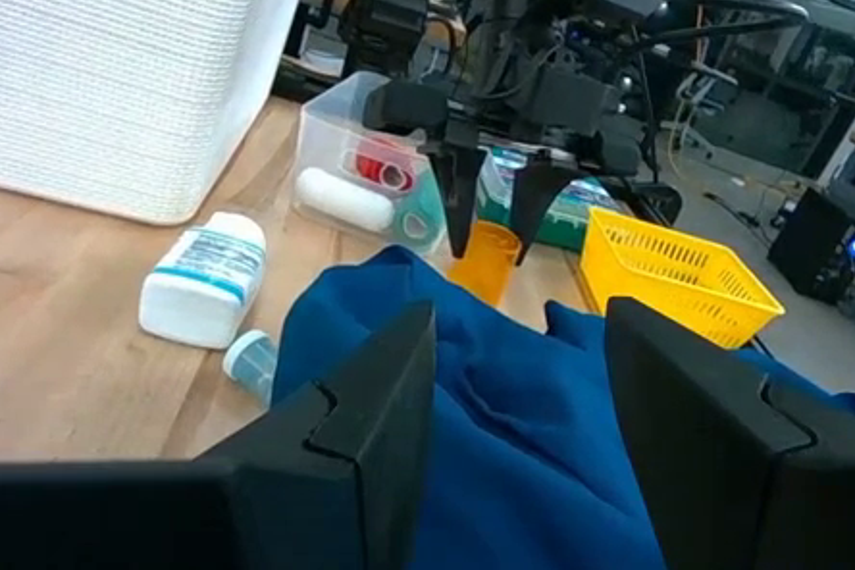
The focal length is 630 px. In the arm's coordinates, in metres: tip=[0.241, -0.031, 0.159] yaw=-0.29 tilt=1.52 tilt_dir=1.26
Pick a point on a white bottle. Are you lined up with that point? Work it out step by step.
White bottle: at (201, 285)
Where the gripper would land if lowered vertically: below the image
Error right in the image ≈ -0.112 m
Error up in the image ≈ 0.182 m
Image right, in the arm's axes = (cos(yaw), sin(yaw)) = (cos(-0.29), sin(-0.29)) = (0.958, -0.286)
Image up, in the arm's axes = (-sin(yaw), cos(yaw)) = (0.286, 0.958)
Move = error right * image right + error up * image up = -0.112 * (0.958, -0.286) + 0.182 * (0.286, 0.958) = (-0.055, 0.206) m
Goal = tip + move = (0.241, -0.031) + (-0.055, 0.206) = (0.186, 0.175) m
Length of the move = sqrt((-0.055)^2 + 0.206^2) = 0.213 m
Lined up (within 0.02 m)? 0.213 >= 0.02, so no
